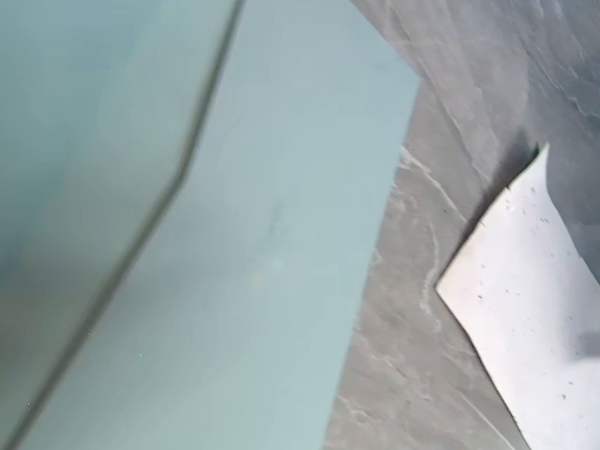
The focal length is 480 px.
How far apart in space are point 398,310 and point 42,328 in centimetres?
13.2

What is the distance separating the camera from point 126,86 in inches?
5.73

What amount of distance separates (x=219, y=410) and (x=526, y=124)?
246mm

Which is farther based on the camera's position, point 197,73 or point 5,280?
point 197,73

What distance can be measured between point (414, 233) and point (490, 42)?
5.44 inches

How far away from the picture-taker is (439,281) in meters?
0.218

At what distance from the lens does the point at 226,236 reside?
0.157m

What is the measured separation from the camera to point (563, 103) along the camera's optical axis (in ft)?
1.069

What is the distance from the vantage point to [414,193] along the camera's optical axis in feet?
0.712

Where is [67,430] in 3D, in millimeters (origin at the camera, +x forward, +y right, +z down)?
(123, -58, 49)

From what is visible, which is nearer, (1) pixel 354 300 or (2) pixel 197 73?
(2) pixel 197 73

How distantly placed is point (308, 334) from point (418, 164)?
0.319 feet

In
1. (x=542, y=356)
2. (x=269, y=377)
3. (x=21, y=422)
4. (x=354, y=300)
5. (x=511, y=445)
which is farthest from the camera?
(x=542, y=356)

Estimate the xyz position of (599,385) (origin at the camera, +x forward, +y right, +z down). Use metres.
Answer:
(0.295, 0.194, 0.097)

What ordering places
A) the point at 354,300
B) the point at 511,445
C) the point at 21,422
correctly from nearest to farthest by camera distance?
the point at 21,422
the point at 354,300
the point at 511,445

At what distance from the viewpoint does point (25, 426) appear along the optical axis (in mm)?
118

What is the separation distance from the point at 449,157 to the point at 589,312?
156mm

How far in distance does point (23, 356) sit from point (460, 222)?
0.624 feet

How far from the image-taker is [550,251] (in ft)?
0.932

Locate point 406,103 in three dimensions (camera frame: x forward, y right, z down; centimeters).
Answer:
(22.3, 5.1, -5.3)

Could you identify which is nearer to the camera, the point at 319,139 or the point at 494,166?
the point at 319,139

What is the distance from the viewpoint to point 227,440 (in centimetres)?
14.6

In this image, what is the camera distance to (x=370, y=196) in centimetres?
19.9
